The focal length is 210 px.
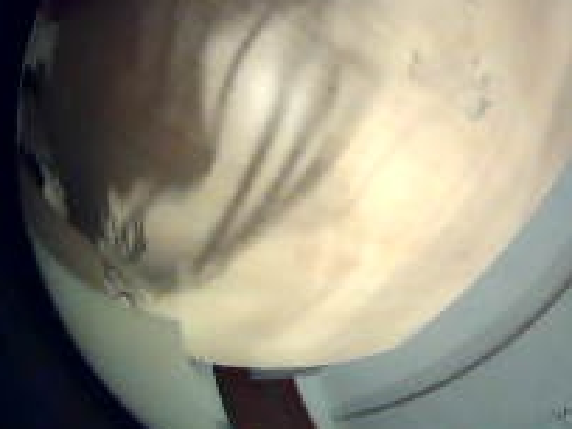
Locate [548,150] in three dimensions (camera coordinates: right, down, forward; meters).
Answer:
(0.237, -0.038, 0.086)

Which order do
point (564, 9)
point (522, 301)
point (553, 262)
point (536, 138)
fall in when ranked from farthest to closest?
point (522, 301)
point (553, 262)
point (536, 138)
point (564, 9)

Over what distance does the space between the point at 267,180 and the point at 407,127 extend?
5.9 centimetres

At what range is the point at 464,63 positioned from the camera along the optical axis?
0.156ft

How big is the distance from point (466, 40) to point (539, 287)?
0.783m

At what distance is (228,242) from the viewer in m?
0.103

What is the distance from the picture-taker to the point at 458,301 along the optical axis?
0.604 metres

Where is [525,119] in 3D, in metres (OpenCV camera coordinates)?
(0.149, -0.051, 0.064)

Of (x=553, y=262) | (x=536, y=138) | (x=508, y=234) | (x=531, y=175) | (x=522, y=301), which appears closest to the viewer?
(x=536, y=138)

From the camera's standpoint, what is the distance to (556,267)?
29.4cm

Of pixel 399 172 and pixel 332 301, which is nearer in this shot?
pixel 399 172

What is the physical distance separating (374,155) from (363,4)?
0.187 ft

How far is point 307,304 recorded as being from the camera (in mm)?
152

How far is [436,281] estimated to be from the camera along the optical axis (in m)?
0.184

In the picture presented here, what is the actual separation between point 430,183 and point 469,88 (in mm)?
54

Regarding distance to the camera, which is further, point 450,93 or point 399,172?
point 399,172

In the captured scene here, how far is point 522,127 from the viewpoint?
0.069 m

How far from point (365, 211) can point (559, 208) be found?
29.43 inches

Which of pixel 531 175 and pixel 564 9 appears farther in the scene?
pixel 531 175

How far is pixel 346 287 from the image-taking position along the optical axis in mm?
145

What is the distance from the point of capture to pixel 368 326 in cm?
21.8

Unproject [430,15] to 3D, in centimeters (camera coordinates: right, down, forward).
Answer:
(4.2, -6.7, 3.8)

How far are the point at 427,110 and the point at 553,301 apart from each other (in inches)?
31.14
